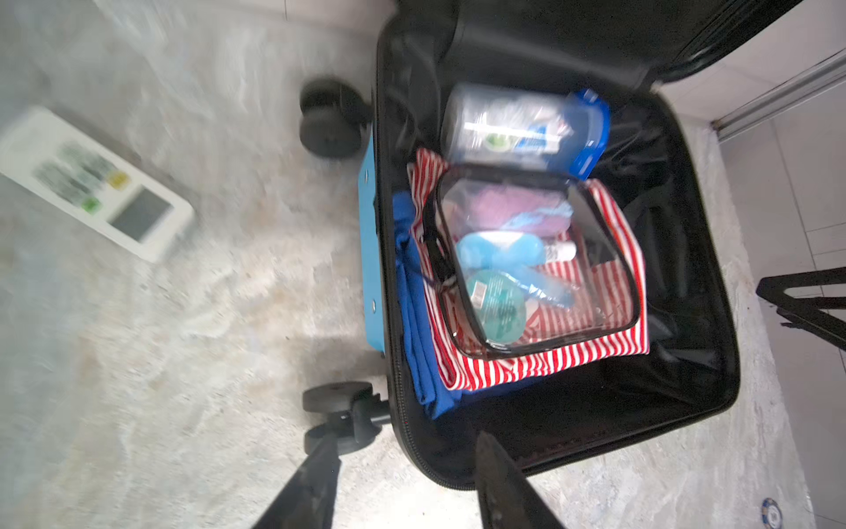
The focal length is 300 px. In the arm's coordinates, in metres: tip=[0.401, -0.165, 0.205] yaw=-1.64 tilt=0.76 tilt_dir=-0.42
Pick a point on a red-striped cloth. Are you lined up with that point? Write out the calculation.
Red-striped cloth: at (465, 373)
Spot straight below the gripper: (351, 393)
Gap right in the picture ≈ 0.082 m
Gap up in the picture ≈ 0.013 m
Picture right, in the arm's axes = (cos(yaw), sin(yaw)) = (cos(-1.64), sin(-1.64)) = (-0.069, -0.998)
Picture up, in the arm's axes = (-sin(yaw), cos(yaw)) = (0.998, -0.069)
Move = gap right * picture right + gap up * picture up = 0.082 * (-0.069, -0.998) + 0.013 * (0.998, -0.069) = (0.007, -0.083) m
Goal = tip + move = (0.401, -0.165) + (0.007, -0.083) = (0.408, -0.248) m
Distance to move = sqrt(0.007^2 + (-0.083)^2) = 0.083 m
Lined up (within 0.02 m)? 0.083 >= 0.02, so no
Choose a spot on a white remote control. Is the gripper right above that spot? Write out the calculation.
White remote control: at (110, 182)
Spot straight below the gripper: (351, 393)
Gap right in the picture ≈ -0.187 m
Gap up in the picture ≈ 0.150 m
Picture right, in the arm's axes = (cos(yaw), sin(yaw)) = (cos(-1.64), sin(-1.64)) = (-0.069, -0.998)
Picture up, in the arm's axes = (-sin(yaw), cos(yaw)) = (0.998, -0.069)
Move = gap right * picture right + gap up * picture up = -0.187 * (-0.069, -0.998) + 0.150 * (0.998, -0.069) = (0.163, 0.176) m
Goal = tip + move = (0.401, -0.165) + (0.163, 0.176) = (0.564, 0.011) m
Distance to move = sqrt(0.163^2 + 0.176^2) = 0.240 m
Lined up (within 0.02 m)? 0.240 >= 0.02, so no
